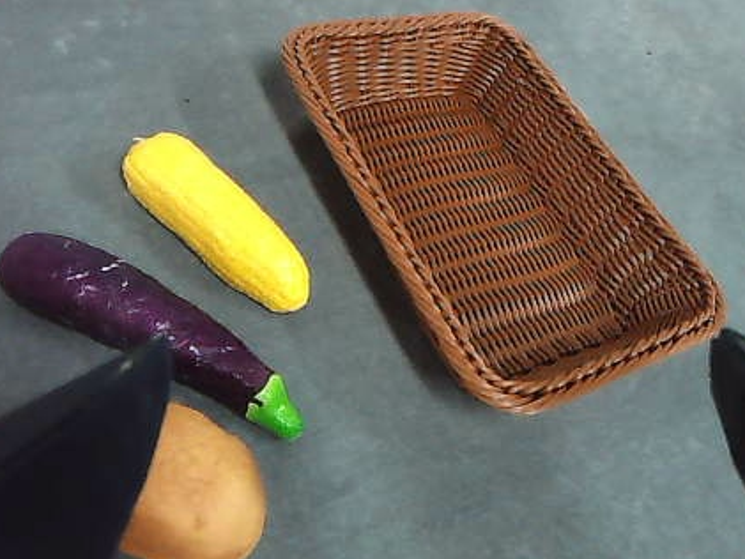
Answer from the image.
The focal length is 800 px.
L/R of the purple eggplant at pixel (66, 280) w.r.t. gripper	Left.
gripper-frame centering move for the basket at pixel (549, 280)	2.8 in to the right / 6.6 in down.
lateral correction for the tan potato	Left.
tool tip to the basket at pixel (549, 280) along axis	14.5 in.
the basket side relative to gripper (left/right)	Right.
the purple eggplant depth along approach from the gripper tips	9.3 in.
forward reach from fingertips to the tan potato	5.6 in.
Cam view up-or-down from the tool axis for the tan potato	Down.
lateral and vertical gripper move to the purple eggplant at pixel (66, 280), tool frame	7.2 in to the left / 4.0 in down.
